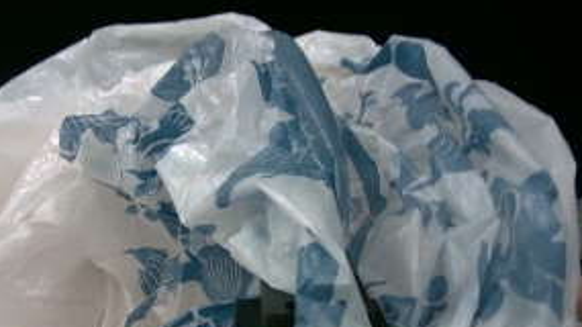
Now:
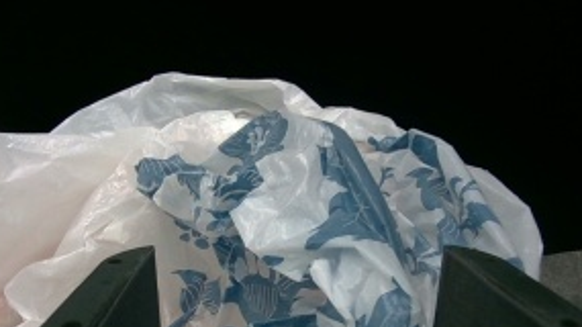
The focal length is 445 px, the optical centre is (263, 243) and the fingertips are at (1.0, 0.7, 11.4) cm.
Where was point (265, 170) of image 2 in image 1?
[194, 108]
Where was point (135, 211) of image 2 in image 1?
[69, 184]
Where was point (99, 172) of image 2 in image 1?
[32, 144]
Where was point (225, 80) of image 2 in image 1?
[174, 25]
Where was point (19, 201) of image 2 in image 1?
out of view
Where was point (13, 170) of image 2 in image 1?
out of view
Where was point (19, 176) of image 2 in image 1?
out of view
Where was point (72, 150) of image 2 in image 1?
out of view
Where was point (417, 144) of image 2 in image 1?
[402, 55]
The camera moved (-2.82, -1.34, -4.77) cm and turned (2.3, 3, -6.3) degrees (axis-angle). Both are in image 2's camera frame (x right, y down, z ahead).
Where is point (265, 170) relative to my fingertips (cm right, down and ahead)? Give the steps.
Match in image 1: (194, 108)
Lens distortion: small
Without the rotation = (194, 108) rotated by (-2.3, -3, 6.3) degrees = (185, 118)
Shift in x = 185 - 265 = -80 px
Pixels from centre = 185 - 263 = -78 px
Depth = (focal length * move right - pixels from centre * move ahead) / shift = (445 * (-2.82) - (-78) * (-4.77)) / (-80) = (-1254.9 - 372.06) / (-80) = -1626.96 / (-80) = 20.3 cm
Right of the camera = (x - centre x) * depth / focal length = (265 - 263) * 20.3 / 445 = 0.1 cm
Down from the camera = (y - centre y) * depth / focal length = (170 - 243) * 20.3 / 445 = -3.3 cm
From the fingertips = (right, down, depth) - fingertips = (0.1, -3.3, 20.3) - (1.0, 0.7, 11.4) = (-0.9, -4.0, 8.9) cm
Between the fingers? no
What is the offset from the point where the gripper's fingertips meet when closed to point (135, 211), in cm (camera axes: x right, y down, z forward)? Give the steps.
Match in image 1: (69, 184)
Lens distortion: small
Without the rotation = (69, 184) rotated by (-2.3, -3, 6.3) degrees = (49, 178)
Shift in x = 49 - 135 = -86 px
Pixels from centre = 49 - 263 = -214 px
Depth = (focal length * move right - pixels from centre * move ahead) / shift = (445 * (-2.82) - (-214) * (-4.77)) / (-86) = (-1254.9 - 1020.78) / (-86) = -2275.68 / (-86) = 26.5 cm
Right of the camera = (x - centre x) * depth / focal length = (135 - 263) * 26.5 / 445 = -7.6 cm
Down from the camera = (y - centre y) * depth / focal length = (211 - 243) * 26.5 / 445 = -1.9 cm
From the fingertips = (right, down, depth) - fingertips = (-7.6, -1.9, 26.5) - (1.0, 0.7, 11.4) = (-8.6, -2.6, 15.1) cm
Between the fingers? no
